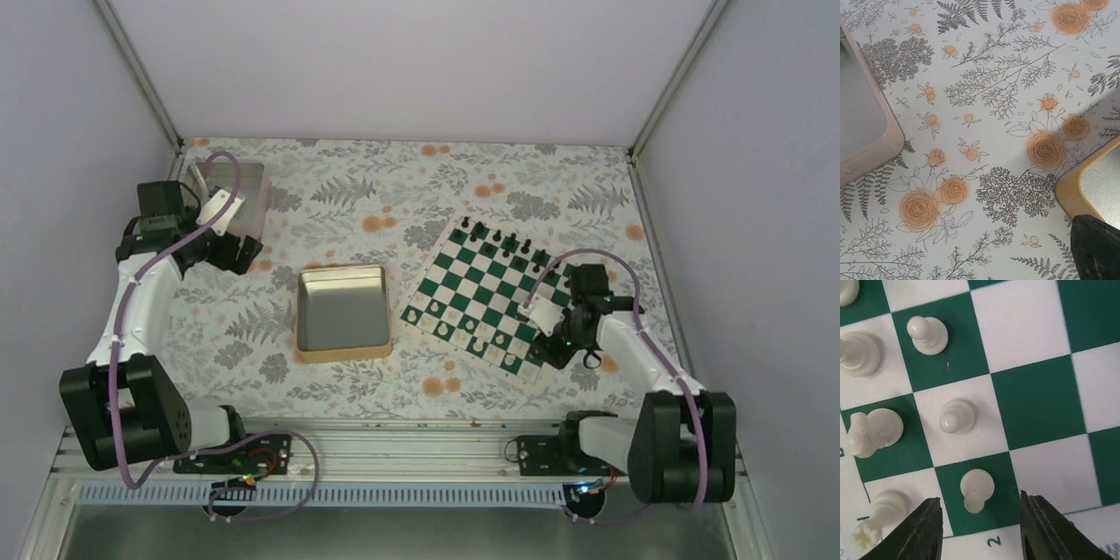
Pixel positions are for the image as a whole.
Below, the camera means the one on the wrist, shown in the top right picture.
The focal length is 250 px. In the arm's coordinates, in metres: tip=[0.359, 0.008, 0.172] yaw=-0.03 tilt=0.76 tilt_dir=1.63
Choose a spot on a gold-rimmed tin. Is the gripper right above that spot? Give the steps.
Gold-rimmed tin: pixel (1072, 180)
Going straight down, the gripper lands at: (967, 226)
Offset right in the picture ≈ 0.089 m
Offset up in the picture ≈ 0.035 m
Picture right, in the arm's axes = (cos(yaw), sin(yaw)) = (cos(-0.03), sin(-0.03)) = (1.000, -0.030)
Picture up, in the arm's axes = (-sin(yaw), cos(yaw)) = (0.030, 1.000)
Move = offset right · picture right + offset up · picture up = 0.089 · (1.000, -0.030) + 0.035 · (0.030, 1.000) = (0.090, 0.032) m
Target = tip + move = (0.359, 0.008) + (0.090, 0.032) = (0.449, 0.040) m
Distance to move = √(0.090² + 0.032²) = 0.096 m
Lined up (within 0.02 m)? 0.096 ≥ 0.02, so no
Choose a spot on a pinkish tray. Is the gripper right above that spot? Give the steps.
Pinkish tray: pixel (873, 157)
Going straight down, the gripper lands at: (967, 226)
Offset right in the picture ≈ -0.090 m
Offset up in the picture ≈ 0.066 m
Picture right, in the arm's axes = (cos(yaw), sin(yaw)) = (cos(-0.03), sin(-0.03)) = (1.000, -0.030)
Picture up, in the arm's axes = (-sin(yaw), cos(yaw)) = (0.030, 1.000)
Move = offset right · picture right + offset up · picture up = -0.090 · (1.000, -0.030) + 0.066 · (0.030, 1.000) = (-0.088, 0.069) m
Target = tip + move = (0.359, 0.008) + (-0.088, 0.069) = (0.271, 0.077) m
Distance to move = √((-0.088)² + 0.069²) = 0.112 m
Lined up (within 0.02 m)? 0.112 ≥ 0.02, so no
